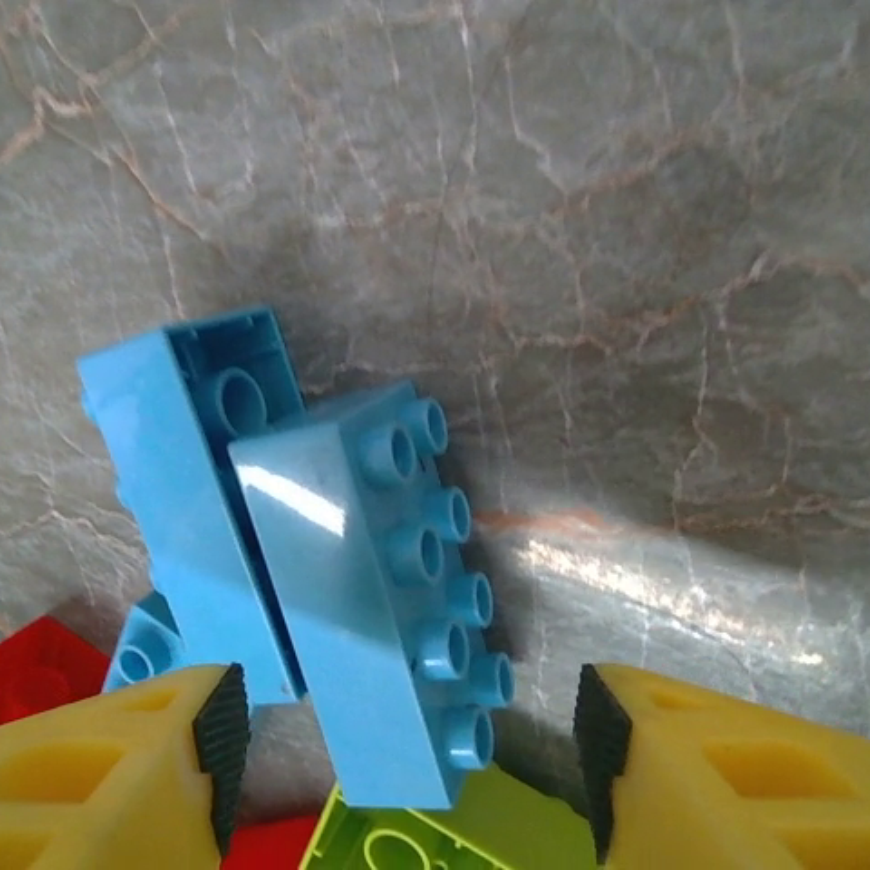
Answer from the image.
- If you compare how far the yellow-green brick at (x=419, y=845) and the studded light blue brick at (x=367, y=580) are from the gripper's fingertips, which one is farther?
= yellow-green brick
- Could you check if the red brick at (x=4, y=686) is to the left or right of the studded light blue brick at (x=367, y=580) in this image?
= left
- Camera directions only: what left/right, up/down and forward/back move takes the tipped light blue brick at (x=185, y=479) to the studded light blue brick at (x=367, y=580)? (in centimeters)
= 2.9 to the right, 1.4 down, 0.7 back
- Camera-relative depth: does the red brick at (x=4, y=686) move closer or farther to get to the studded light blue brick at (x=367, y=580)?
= closer
